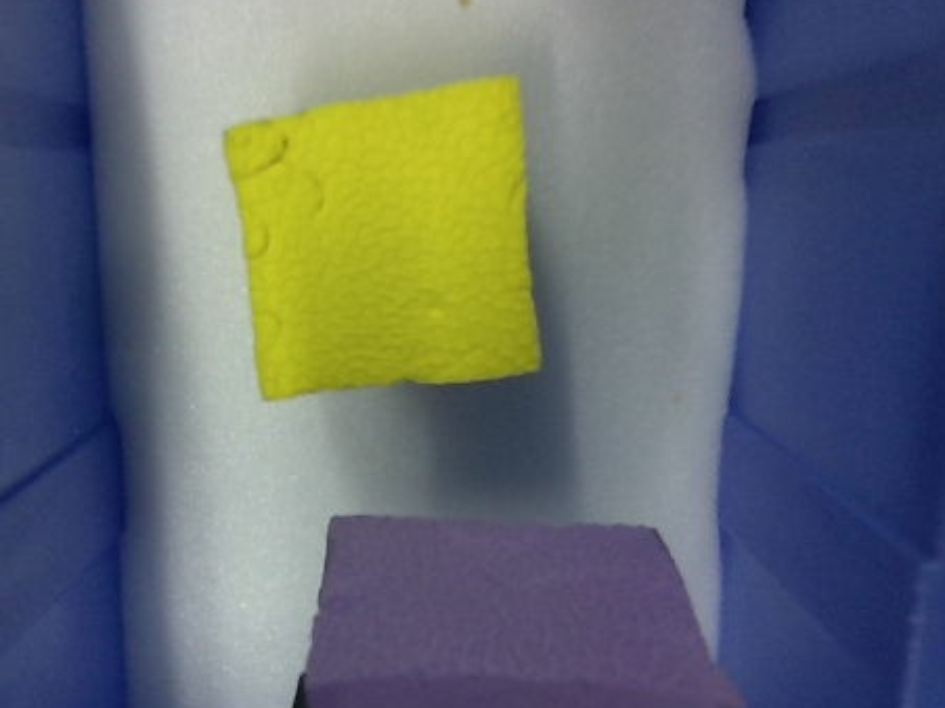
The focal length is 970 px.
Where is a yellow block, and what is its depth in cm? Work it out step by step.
Position in the image: (384, 206)
Edge pixels: (250, 264), (524, 223)
Apparent size = √((524 - 250)² + (264 - 223)²) = 277 px
Real size ≈ 6.3 cm
Distance from the camera = focal length × real size / apparent size = 970 × 6.3 / 277 = 22.1 cm
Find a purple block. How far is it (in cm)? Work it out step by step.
Position in the image: (524, 704)
Edge pixels: (309, 697), (738, 697)
Apparent size = 738 - 309 = 429 px
Real size ≈ 5.6 cm
Distance from the camera = focal length × real size / apparent size = 970 × 5.6 / 429 = 12.7 cm
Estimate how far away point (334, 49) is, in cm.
23.6
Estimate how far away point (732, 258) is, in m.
0.247
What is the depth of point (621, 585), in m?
0.148
